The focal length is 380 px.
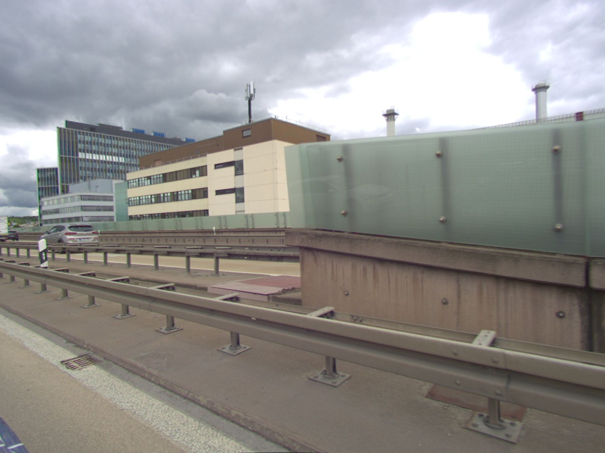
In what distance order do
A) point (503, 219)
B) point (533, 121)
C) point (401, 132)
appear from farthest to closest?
point (401, 132), point (503, 219), point (533, 121)

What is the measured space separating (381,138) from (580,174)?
171cm

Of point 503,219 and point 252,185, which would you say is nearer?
point 503,219

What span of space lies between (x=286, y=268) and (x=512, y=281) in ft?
22.0

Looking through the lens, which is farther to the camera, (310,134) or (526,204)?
(310,134)

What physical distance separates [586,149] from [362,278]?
14.6 feet

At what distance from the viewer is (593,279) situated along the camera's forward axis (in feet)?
9.68

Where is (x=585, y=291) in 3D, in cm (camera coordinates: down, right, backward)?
(49, 216, -300)

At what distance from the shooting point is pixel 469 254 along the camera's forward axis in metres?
3.36

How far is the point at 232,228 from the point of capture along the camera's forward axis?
28.2 m

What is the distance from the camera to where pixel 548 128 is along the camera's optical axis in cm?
311

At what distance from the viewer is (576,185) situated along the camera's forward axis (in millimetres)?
3054

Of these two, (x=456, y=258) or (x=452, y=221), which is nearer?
(x=456, y=258)

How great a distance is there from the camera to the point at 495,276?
11.0 ft

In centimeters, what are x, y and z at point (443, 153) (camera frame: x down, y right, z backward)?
(-67, 132, -362)

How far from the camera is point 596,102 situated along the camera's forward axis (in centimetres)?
361

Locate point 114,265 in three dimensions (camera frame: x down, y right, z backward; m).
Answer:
(1.01, -4.98, -9.70)

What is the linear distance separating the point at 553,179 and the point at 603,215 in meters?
0.43

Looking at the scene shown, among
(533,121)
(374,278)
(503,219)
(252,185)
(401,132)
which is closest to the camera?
(533,121)

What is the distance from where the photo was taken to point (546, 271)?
3043 mm

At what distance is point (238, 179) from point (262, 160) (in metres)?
5.63

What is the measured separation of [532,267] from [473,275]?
48 cm

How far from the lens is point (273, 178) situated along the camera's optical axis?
52314 mm
